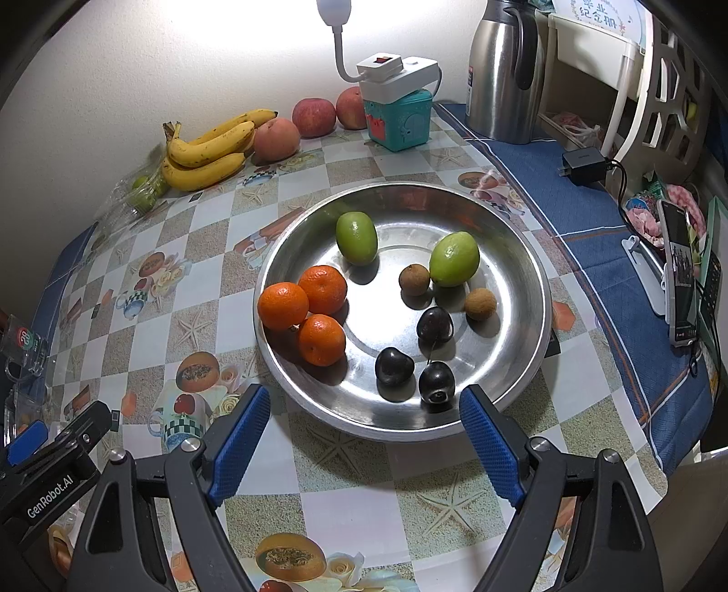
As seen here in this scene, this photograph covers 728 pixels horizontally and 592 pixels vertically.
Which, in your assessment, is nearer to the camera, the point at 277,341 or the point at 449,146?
the point at 277,341

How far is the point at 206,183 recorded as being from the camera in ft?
1.16

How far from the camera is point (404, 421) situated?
6.51 inches

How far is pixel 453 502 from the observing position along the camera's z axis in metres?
0.15

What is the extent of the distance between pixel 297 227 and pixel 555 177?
360mm

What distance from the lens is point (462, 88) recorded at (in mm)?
407

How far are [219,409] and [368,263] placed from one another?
17.4cm

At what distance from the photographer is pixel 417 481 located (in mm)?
159

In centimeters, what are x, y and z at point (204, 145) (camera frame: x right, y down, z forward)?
(-24.5, -25.9, 32.2)

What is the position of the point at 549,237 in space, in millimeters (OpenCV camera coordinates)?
(199, -81, 241)

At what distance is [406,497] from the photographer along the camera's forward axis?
0.507ft

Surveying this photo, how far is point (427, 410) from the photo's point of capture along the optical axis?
6.99 inches

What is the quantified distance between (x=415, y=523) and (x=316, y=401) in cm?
10.7

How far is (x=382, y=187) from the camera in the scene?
25.4cm

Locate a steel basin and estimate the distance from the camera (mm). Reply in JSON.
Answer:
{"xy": [523, 255], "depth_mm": 203}

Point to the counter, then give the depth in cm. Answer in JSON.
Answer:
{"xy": [354, 496], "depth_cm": 15.9}

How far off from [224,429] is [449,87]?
63.4cm

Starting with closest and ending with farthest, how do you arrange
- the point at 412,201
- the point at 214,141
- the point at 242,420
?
the point at 242,420, the point at 412,201, the point at 214,141

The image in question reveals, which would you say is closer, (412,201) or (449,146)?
(412,201)
